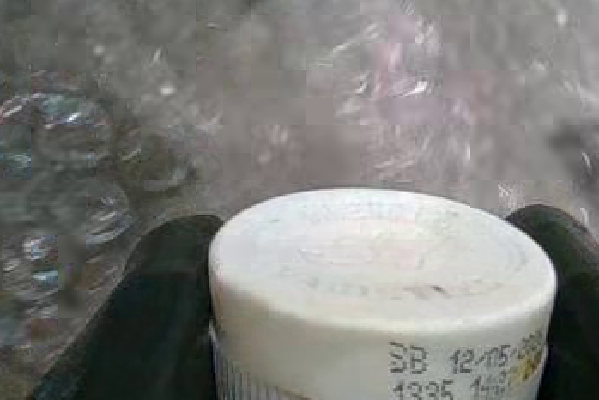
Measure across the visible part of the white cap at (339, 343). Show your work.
Physical size ~ 3.1 cm
Opposite edges: (217, 343), (543, 343)
Size in the image = 543 - 217 = 326 px
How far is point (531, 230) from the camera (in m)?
0.09
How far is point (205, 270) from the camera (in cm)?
7.5
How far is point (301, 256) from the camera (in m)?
0.07
